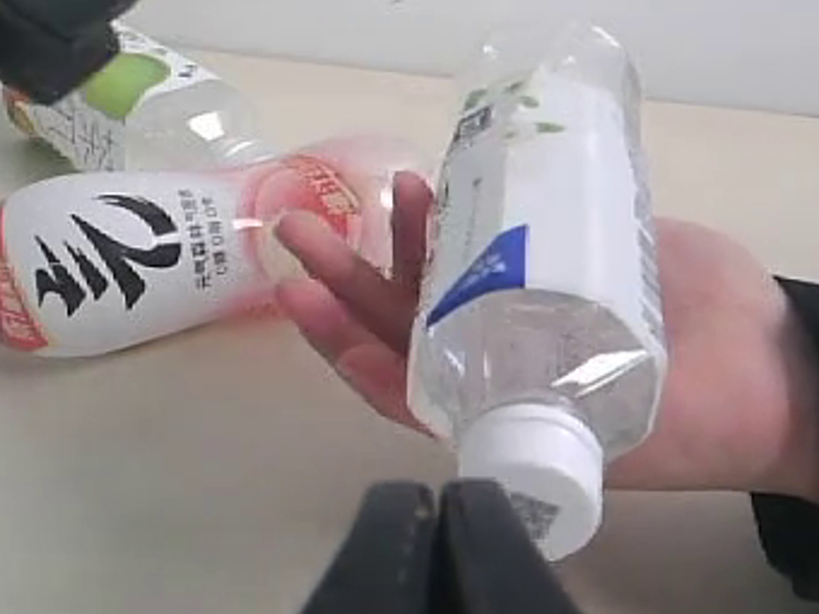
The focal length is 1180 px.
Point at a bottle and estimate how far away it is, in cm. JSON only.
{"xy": [99, 261], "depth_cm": 41.6}
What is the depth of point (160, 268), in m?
0.424
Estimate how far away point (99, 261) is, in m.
0.416
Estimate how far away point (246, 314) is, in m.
0.485
